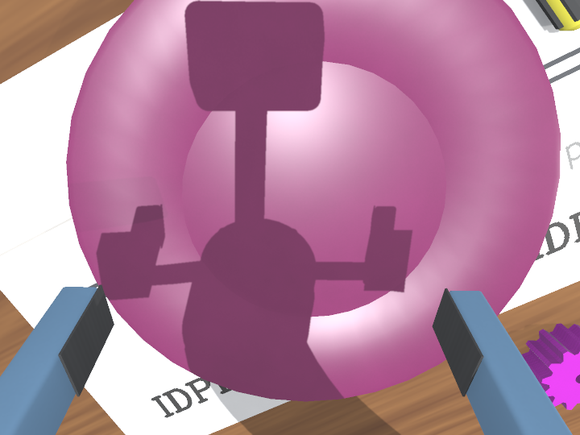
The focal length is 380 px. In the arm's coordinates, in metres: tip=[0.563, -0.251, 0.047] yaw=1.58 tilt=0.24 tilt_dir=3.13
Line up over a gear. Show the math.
Gear: at (557, 363)
Going straight down, the gripper lands at: (276, 220)
Gap right in the picture ≈ 0.165 m
Gap up in the picture ≈ -0.081 m
Picture right, in the arm's axes = (cos(yaw), sin(yaw)) = (cos(1.58), sin(1.58)) = (-0.009, 1.000)
Picture up, in the arm's axes = (-sin(yaw), cos(yaw)) = (-1.000, -0.009)
Move = gap right × picture right + gap up × picture up = 0.165 × (-0.009, 1.000) + (-0.081) × (-1.000, -0.009) = (0.080, 0.166) m
Target = tip + move = (0.563, -0.251) + (0.080, 0.166) = (0.643, -0.085) m
Length of the move = √(0.080² + 0.166²) = 0.184 m
Lined up before moving (within 0.02 m)? 0.184 ≥ 0.02, so no
